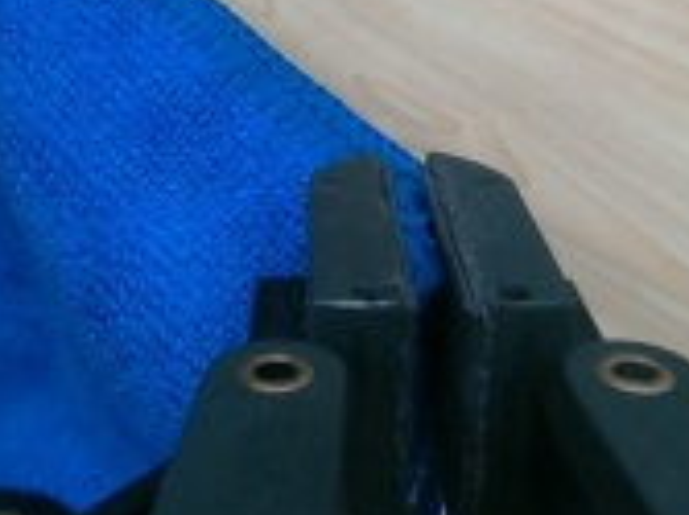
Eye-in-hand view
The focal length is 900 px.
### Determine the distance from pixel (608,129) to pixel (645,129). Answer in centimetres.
about 1.1 centimetres

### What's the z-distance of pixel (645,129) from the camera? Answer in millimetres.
about 256 millimetres

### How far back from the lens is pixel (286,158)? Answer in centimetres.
about 10.8 centimetres

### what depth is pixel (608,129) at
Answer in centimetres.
about 25.7 centimetres

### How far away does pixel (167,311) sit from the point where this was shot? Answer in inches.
about 3.9 inches

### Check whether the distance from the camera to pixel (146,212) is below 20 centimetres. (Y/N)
Y

